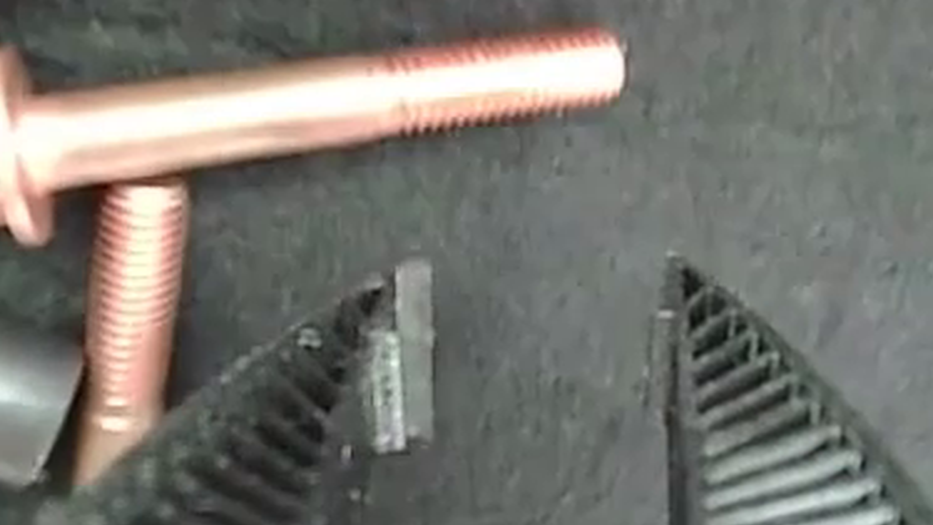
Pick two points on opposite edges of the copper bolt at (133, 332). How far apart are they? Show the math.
Real size ≈ 1.0 cm
Edges: (87, 327), (173, 337)
Size in the image = √((173 − 87)² + (337 − 327)²) = 87 px
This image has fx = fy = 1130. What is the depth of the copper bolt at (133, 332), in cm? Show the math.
Depth = focal length × real size / size in the image = 1130 × 1.0 / 87 = 13.0 cm
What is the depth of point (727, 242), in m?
0.170
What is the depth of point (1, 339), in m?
0.133
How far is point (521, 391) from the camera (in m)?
0.173
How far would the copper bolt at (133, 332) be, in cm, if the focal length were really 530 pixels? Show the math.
Depth = focal length × real size / size in the image = 530 × 1.0 / 87 = 6.1 cm
